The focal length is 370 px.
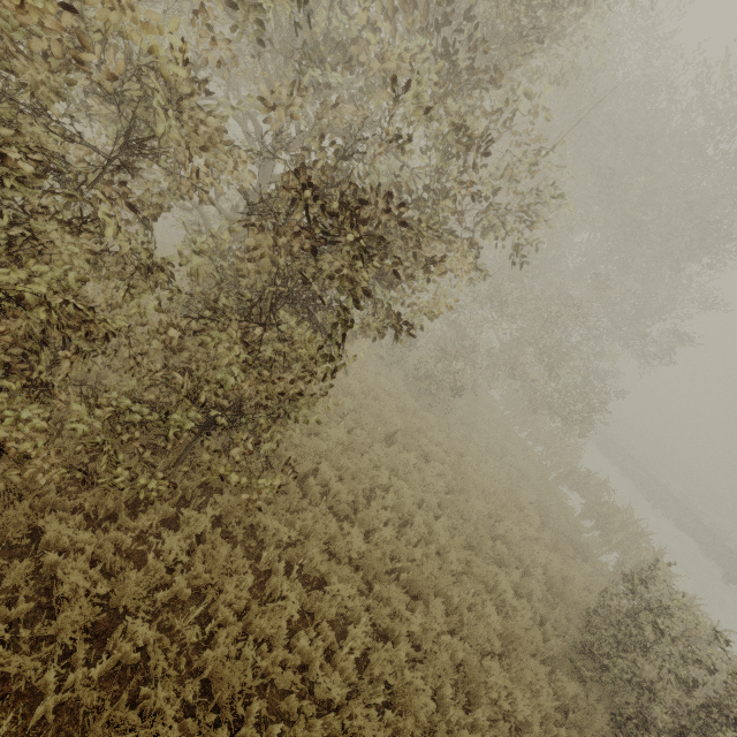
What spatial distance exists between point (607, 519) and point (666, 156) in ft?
47.3

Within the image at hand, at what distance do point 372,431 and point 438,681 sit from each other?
225 inches

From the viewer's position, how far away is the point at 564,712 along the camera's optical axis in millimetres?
7539

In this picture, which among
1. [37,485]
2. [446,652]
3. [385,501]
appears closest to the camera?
[37,485]

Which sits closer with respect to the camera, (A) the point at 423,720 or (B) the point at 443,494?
(A) the point at 423,720

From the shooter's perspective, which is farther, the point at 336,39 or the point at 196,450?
the point at 196,450

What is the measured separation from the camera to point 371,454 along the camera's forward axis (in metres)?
9.88

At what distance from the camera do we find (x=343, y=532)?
7039mm

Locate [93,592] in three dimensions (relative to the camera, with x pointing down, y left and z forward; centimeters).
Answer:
(254, 311, 417)

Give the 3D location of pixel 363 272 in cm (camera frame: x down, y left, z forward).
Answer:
(-87, 5, 335)

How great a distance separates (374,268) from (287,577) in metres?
5.42

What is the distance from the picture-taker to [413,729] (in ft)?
17.0

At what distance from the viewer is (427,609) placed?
6.92 meters

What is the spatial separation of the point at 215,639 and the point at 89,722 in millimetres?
1355

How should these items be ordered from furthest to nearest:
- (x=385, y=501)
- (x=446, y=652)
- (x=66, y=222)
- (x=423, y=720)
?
(x=385, y=501), (x=446, y=652), (x=423, y=720), (x=66, y=222)

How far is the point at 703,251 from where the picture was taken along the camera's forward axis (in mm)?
13391

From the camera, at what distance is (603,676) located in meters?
7.65

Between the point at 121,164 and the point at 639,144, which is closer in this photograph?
the point at 121,164

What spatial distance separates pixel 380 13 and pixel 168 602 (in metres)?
7.77

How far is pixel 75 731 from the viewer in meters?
3.62

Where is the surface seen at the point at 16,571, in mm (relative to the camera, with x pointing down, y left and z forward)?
(2197, 3802, 3982)
